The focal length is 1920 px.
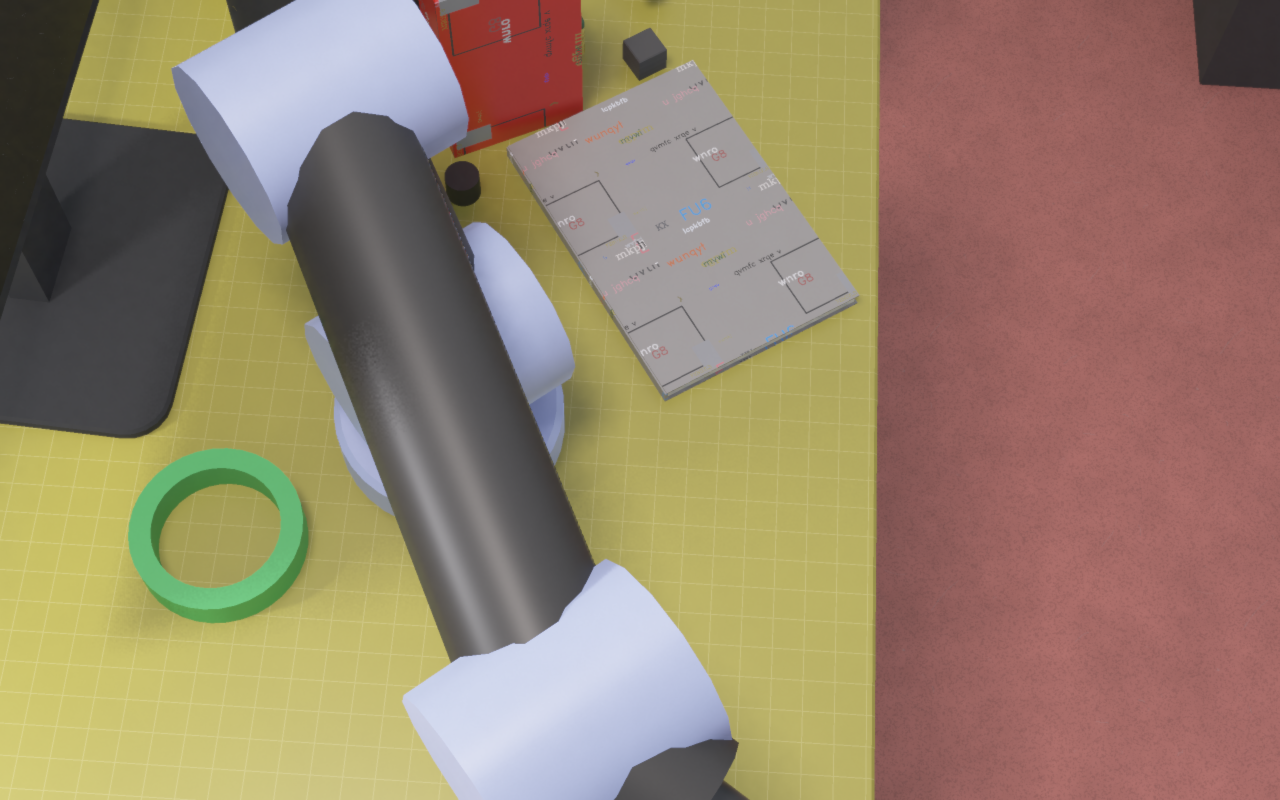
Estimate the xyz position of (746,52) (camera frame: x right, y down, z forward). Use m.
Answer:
(0.073, -0.237, 1.311)

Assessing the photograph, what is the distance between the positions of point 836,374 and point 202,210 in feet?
1.38

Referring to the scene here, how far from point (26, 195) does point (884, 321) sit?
1204 millimetres

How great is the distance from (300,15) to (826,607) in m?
0.46

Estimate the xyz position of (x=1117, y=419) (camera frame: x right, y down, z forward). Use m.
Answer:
(0.521, 0.021, 2.096)

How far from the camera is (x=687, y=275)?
122.2 centimetres

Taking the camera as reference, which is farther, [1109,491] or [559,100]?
[1109,491]

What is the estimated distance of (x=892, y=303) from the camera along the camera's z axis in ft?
7.07

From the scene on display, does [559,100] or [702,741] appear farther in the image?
[559,100]

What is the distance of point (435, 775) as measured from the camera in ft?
3.57

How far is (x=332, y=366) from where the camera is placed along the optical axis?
3.518ft

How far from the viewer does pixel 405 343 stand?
0.92 meters

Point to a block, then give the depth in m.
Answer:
[644, 54], 1.283 m

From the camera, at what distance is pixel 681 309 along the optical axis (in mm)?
1211

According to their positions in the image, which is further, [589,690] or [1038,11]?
[1038,11]

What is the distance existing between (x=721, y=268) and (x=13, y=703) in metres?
0.50

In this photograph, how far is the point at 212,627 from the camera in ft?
3.69

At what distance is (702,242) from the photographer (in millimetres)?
1232
